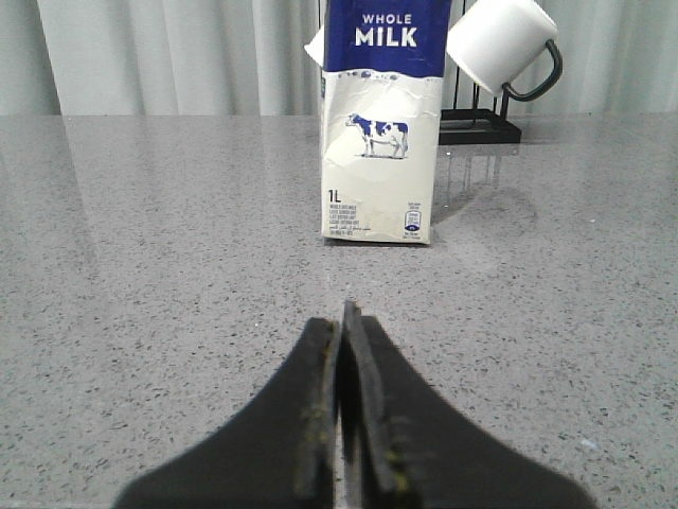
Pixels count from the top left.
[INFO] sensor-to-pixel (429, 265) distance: 12.9 inches
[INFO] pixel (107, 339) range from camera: 10.2 inches
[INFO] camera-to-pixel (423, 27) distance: 11.6 inches
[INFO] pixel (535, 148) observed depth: 22.6 inches
